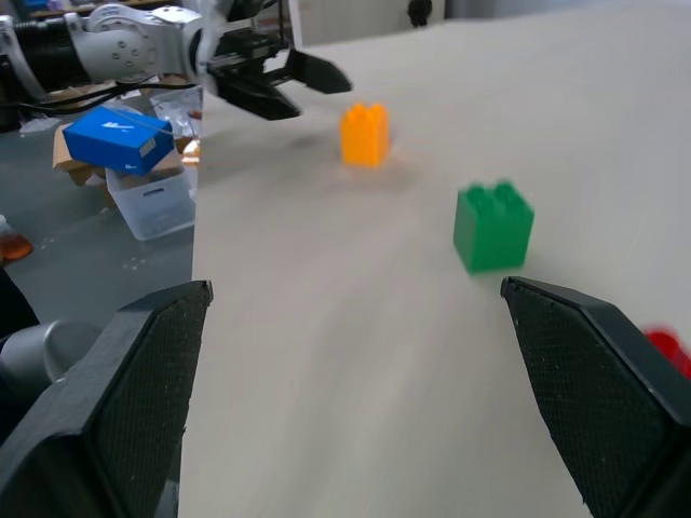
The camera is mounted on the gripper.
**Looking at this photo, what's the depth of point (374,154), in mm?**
approximately 345 mm

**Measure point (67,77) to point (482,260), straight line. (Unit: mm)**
approximately 372 mm

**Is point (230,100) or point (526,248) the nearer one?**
point (526,248)

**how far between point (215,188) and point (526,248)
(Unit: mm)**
approximately 240 mm

